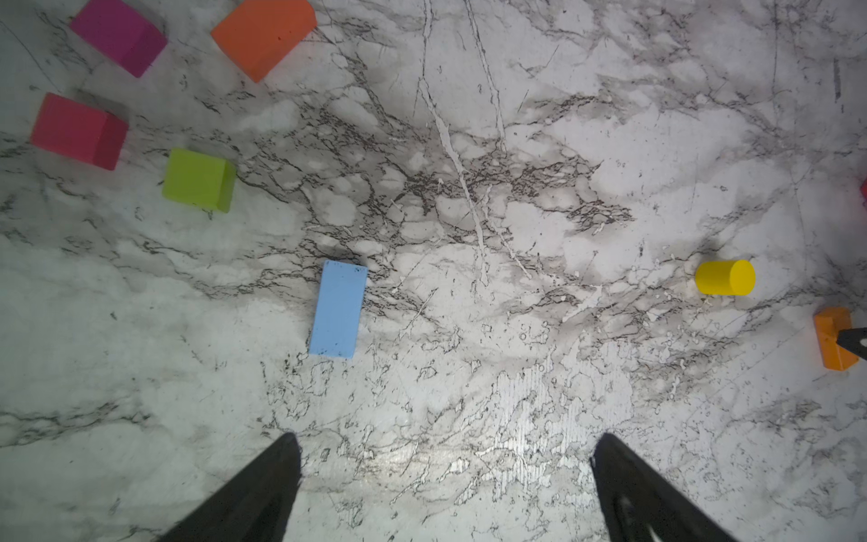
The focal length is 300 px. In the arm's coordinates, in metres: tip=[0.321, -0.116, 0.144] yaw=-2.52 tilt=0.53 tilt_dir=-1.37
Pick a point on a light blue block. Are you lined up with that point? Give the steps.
Light blue block: at (339, 310)
Spot straight below the gripper: (399, 353)
Gap right in the picture ≈ -0.042 m
Gap up in the picture ≈ 0.032 m
Picture right, in the arm's axes = (cos(yaw), sin(yaw)) = (cos(-2.52), sin(-2.52)) = (-0.813, -0.582)
Picture up, in the arm's axes = (-sin(yaw), cos(yaw)) = (0.582, -0.813)
Move = gap right * picture right + gap up * picture up = -0.042 * (-0.813, -0.582) + 0.032 * (0.582, -0.813) = (0.053, -0.002) m
Goal = tip + move = (0.321, -0.116) + (0.053, -0.002) = (0.374, -0.118) m
Length of the move = sqrt(0.053^2 + (-0.002)^2) = 0.053 m
Lined up (within 0.02 m)? 0.053 >= 0.02, so no
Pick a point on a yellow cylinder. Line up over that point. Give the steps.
Yellow cylinder: at (725, 278)
Spot straight below the gripper: (399, 353)
Gap right in the picture ≈ 0.284 m
Gap up in the picture ≈ 0.053 m
Picture right, in the arm's axes = (cos(yaw), sin(yaw)) = (cos(-2.52), sin(-2.52)) = (-0.813, -0.582)
Picture up, in the arm's axes = (-sin(yaw), cos(yaw)) = (0.582, -0.813)
Move = gap right * picture right + gap up * picture up = 0.284 * (-0.813, -0.582) + 0.053 * (0.582, -0.813) = (-0.200, -0.208) m
Goal = tip + move = (0.321, -0.116) + (-0.200, -0.208) = (0.121, -0.324) m
Length of the move = sqrt((-0.200)^2 + (-0.208)^2) = 0.289 m
Lined up already (within 0.02 m)? 0.289 >= 0.02, so no
